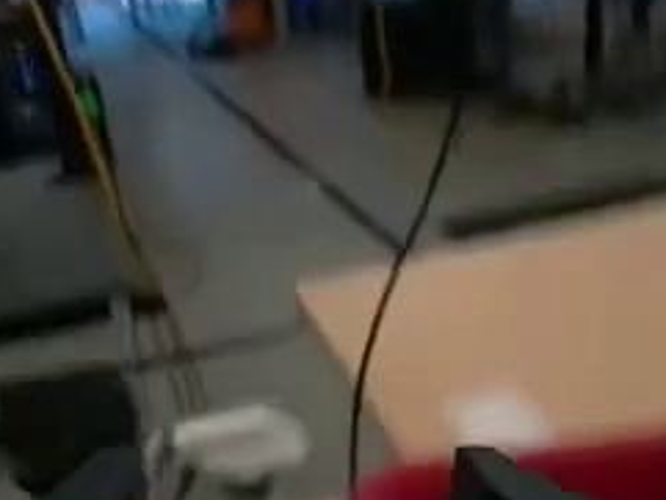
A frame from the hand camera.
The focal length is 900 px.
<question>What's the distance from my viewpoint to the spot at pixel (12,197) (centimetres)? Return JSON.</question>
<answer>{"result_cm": 136.4}</answer>
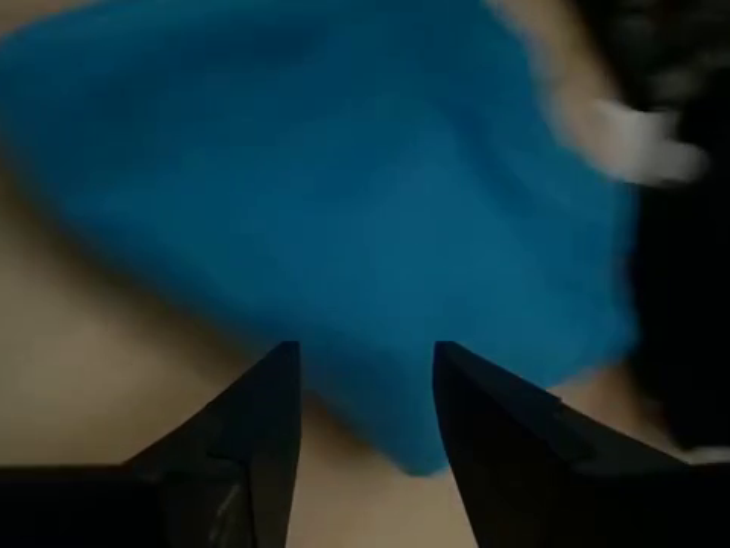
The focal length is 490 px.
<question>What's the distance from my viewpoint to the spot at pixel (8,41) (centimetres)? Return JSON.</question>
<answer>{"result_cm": 10.9}</answer>
